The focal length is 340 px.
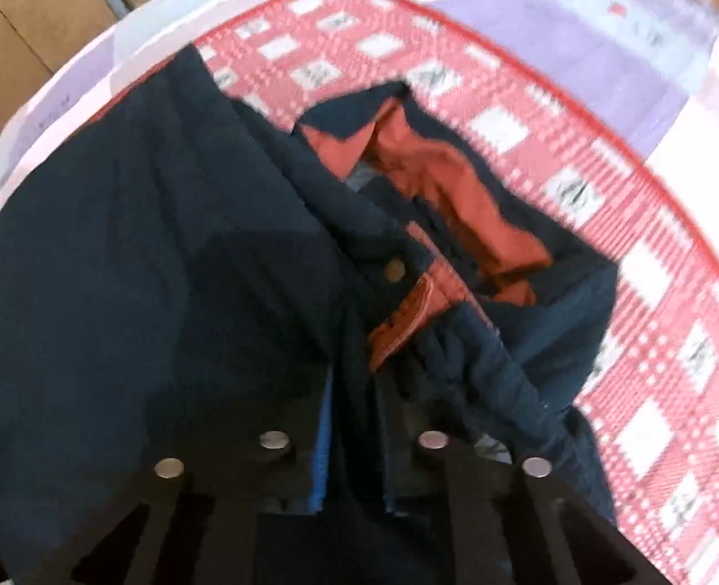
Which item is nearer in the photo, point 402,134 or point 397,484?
point 397,484

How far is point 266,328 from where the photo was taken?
143mm

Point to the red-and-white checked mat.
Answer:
(661, 333)

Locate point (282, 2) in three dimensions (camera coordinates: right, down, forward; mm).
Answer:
(-114, -434, 371)

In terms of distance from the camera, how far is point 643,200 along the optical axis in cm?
21.6

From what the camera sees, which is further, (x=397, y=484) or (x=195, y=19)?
(x=195, y=19)

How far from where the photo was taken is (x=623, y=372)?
0.564ft

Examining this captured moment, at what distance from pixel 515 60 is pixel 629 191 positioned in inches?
7.60

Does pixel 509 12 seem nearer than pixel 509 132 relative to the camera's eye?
No

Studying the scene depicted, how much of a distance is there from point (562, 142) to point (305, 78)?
0.801 ft

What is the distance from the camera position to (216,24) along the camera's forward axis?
0.397 metres

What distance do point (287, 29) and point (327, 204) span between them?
343mm

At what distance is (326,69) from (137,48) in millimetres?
487

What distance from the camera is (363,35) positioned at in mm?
311

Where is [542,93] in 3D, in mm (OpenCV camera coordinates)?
(184, -197, 266)

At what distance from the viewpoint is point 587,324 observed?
15.0cm

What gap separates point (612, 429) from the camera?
16.1 cm

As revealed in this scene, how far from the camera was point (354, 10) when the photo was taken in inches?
13.51
